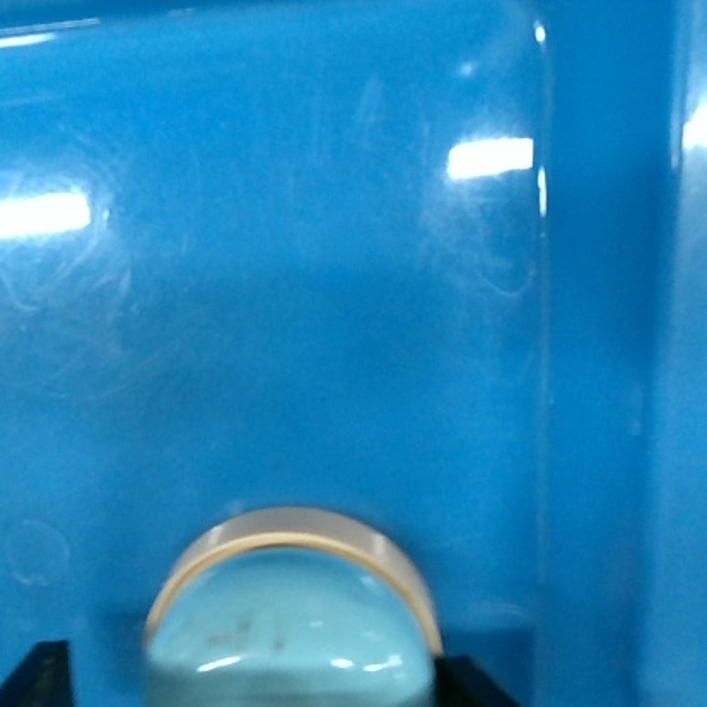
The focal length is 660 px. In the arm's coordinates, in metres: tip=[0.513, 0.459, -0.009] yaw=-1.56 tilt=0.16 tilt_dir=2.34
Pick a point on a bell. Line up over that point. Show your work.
Bell: at (291, 677)
Spot straight below the gripper: (257, 653)
Gap right in the picture ≈ 0.014 m
Gap up in the picture ≈ 0.024 m (measured in the arm's xy plane; from this camera angle, the point appears below the landing spot)
Picture right, in the arm's axes = (cos(yaw), sin(yaw)) = (cos(-1.56), sin(-1.56)) = (0.011, -1.000)
Picture up, in the arm's axes = (-sin(yaw), cos(yaw)) = (1.000, 0.011)
Move = gap right · picture right + gap up · picture up = 0.014 · (0.011, -1.000) + 0.024 · (1.000, 0.011) = (0.024, -0.014) m
New position = tip + move = (0.513, 0.459) + (0.024, -0.014) = (0.537, 0.445) m
Length of the move = √(0.024² + (-0.014)²) = 0.028 m
Already lined up (within 0.02 m)? 0.028 ≥ 0.02, so no
